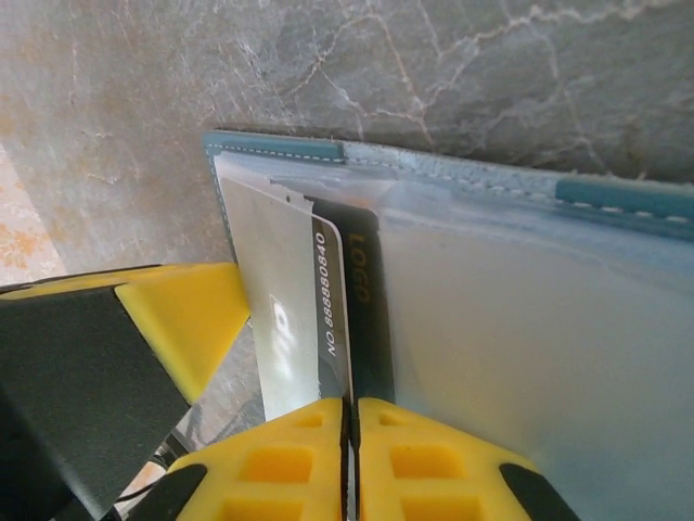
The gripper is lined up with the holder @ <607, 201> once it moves thirty-one millimetres to the right and fifty-six millimetres up.
